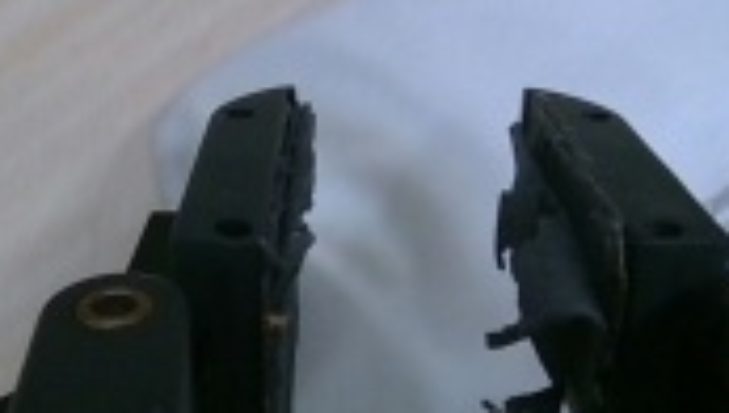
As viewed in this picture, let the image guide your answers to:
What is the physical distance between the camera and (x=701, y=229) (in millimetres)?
77

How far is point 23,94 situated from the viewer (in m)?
0.14

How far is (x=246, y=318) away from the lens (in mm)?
77

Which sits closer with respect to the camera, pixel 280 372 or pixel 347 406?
pixel 280 372

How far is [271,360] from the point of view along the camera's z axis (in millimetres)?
78

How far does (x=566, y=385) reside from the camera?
0.09m

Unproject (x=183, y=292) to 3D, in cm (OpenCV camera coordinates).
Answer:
(-1.5, 0.7, 7.5)

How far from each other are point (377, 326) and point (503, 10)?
6.0 cm

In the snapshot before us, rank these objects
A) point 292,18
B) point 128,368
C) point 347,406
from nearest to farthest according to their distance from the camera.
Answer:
point 128,368 < point 347,406 < point 292,18

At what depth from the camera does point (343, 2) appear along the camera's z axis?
0.15 meters

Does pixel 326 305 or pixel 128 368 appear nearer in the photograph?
pixel 128 368

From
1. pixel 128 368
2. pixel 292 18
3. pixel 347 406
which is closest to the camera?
pixel 128 368

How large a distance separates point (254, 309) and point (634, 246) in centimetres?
3.1

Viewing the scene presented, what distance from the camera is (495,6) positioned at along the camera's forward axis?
156 mm

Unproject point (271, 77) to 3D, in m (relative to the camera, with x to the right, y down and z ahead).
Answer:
(-0.015, -0.021, 0.145)

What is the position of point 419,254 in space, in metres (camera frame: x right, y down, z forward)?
(0.008, 0.007, 0.137)

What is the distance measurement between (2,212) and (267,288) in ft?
0.23

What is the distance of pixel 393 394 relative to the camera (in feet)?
0.43

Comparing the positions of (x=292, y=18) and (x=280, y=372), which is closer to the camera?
(x=280, y=372)

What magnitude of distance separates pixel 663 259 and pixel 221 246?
0.117ft

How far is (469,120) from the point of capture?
0.15 m
